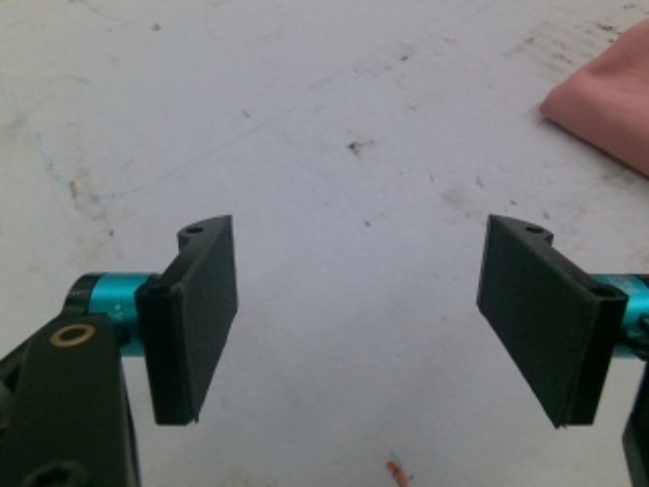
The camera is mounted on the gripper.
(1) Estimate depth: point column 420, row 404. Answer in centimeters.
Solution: 14.2 centimeters from the camera.
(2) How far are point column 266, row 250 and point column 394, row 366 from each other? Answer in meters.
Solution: 0.066 meters
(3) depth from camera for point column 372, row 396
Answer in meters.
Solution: 0.144 meters or so.
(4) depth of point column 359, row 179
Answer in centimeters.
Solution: Estimated at 19.6 centimeters.
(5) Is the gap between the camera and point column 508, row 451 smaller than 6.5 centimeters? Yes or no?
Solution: No
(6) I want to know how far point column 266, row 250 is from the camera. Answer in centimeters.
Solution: That's 17.5 centimeters.
